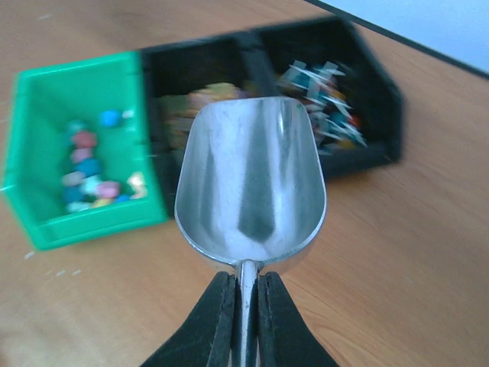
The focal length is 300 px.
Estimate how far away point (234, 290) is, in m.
0.081
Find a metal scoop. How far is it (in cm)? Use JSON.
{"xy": [250, 202], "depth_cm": 12.0}
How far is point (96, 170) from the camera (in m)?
0.328
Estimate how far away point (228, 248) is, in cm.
10.9
